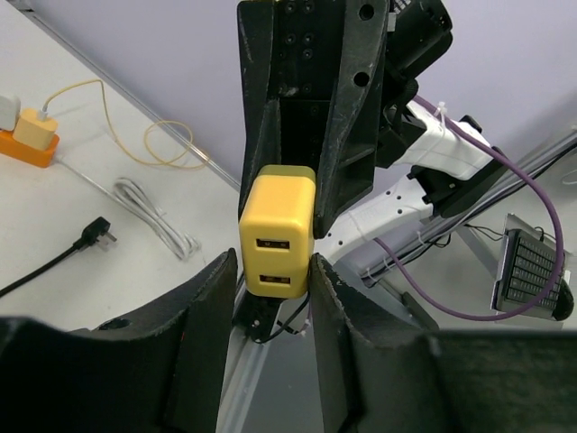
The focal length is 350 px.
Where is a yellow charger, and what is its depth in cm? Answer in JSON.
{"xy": [277, 241], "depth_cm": 13.0}
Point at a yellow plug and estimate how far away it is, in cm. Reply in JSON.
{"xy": [34, 130], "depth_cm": 47.6}
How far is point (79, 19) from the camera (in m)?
0.755
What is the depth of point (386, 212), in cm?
52.8
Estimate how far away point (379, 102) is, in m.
0.192
